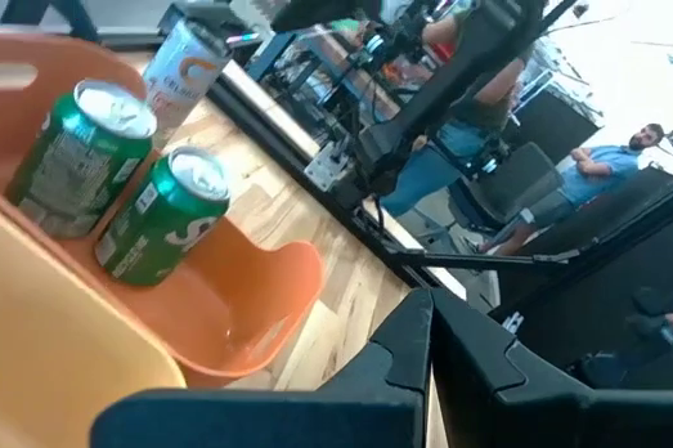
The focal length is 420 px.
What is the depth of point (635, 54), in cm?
409.7
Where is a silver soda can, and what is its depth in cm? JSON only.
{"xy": [189, 62], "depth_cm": 41.2}
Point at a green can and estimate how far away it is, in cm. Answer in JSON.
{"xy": [169, 214], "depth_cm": 31.2}
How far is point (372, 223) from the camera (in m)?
0.772
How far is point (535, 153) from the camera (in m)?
3.198
